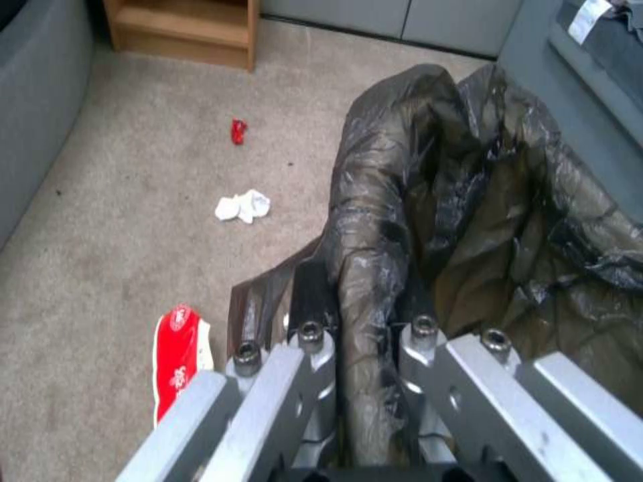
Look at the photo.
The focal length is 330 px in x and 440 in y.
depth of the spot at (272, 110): 91.2 centimetres
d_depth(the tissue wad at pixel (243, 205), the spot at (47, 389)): 22.6 centimetres
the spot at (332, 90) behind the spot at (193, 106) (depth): 14.3 centimetres
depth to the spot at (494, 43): 122.4 centimetres
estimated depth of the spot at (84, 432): 46.1 centimetres
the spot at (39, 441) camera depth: 44.8 centimetres
